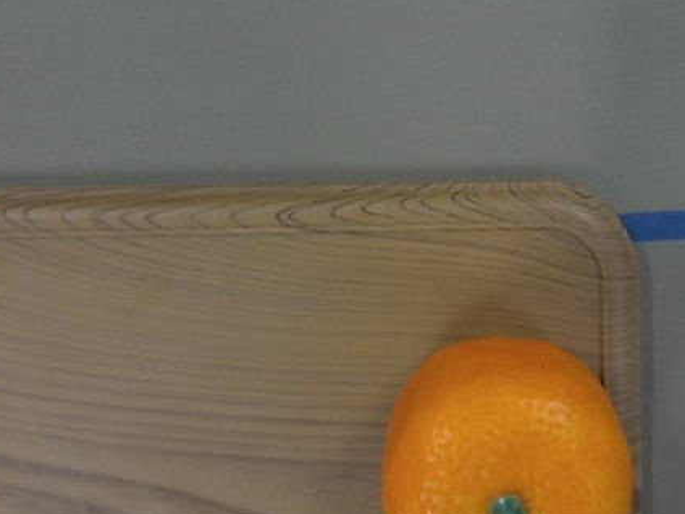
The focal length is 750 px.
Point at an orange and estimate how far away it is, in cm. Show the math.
Position in the image: (504, 443)
Edges: (386, 437), (624, 437)
Size in the image = 624 − 386 = 238 px
Real size ≈ 6.5 cm
Distance from the camera = focal length × real size ÷ size in the image = 750 × 6.5 ÷ 238 = 20.5 cm
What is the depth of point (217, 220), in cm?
24.3
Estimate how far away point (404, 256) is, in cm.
24.4
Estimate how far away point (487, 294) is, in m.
0.245
